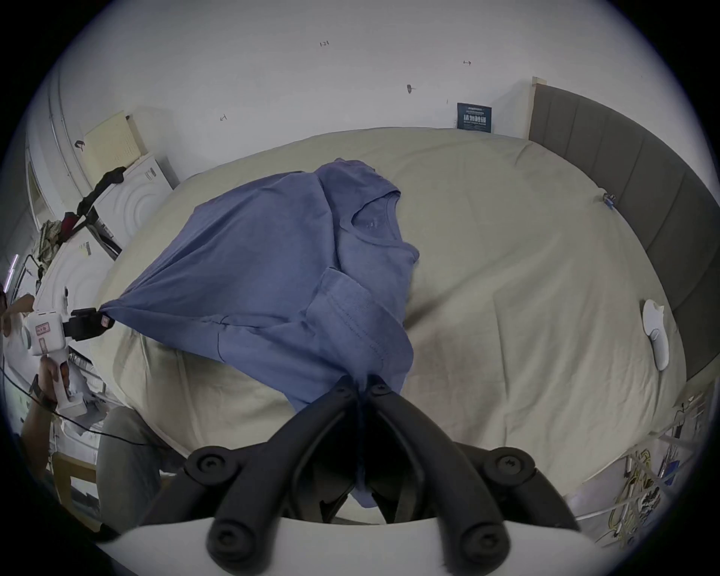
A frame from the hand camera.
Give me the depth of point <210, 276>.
289 millimetres

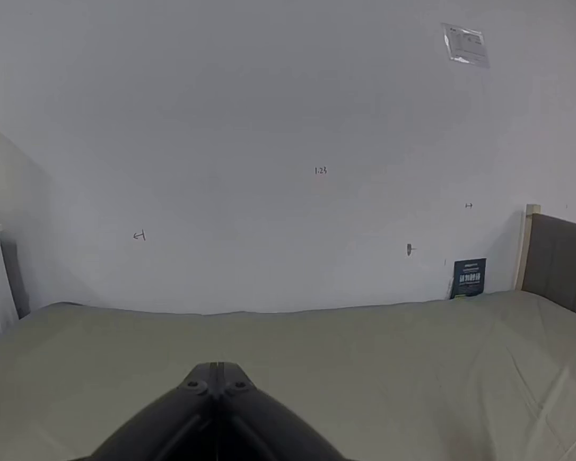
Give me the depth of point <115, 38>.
829 millimetres

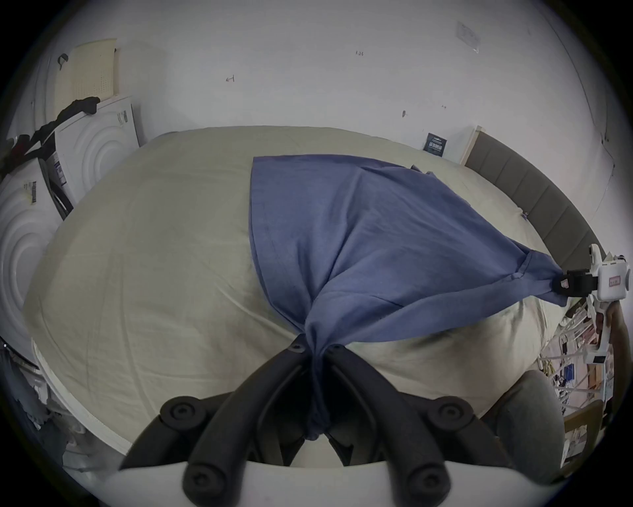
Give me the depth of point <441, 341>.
192 millimetres

